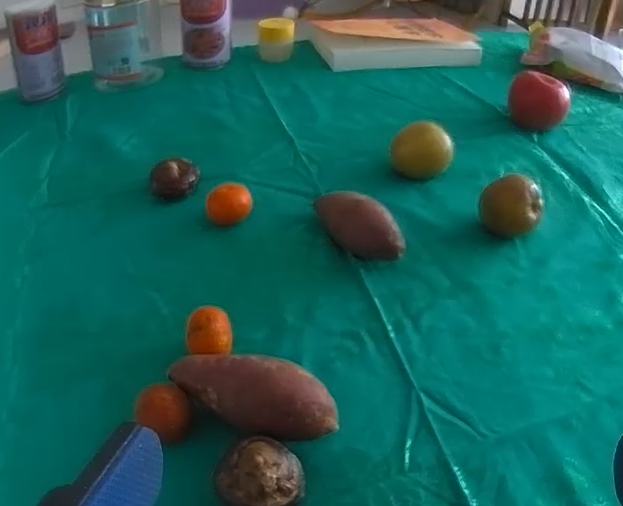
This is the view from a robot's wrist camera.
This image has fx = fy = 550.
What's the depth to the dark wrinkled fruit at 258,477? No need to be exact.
Estimated at 0.24 m.
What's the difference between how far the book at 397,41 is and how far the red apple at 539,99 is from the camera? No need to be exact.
Around 0.15 m, I think.
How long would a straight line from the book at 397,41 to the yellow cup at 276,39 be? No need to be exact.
They're about 0.16 m apart.
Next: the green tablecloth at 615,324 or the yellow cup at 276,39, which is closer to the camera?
Going with the green tablecloth.
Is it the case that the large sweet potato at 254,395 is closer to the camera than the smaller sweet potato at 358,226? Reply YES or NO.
YES
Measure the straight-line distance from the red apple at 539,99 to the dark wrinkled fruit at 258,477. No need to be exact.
It's about 0.47 m.
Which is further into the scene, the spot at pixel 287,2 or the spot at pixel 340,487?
The spot at pixel 287,2 is deeper.
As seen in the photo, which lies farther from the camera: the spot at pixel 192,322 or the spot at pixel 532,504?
The spot at pixel 192,322, I'd say.
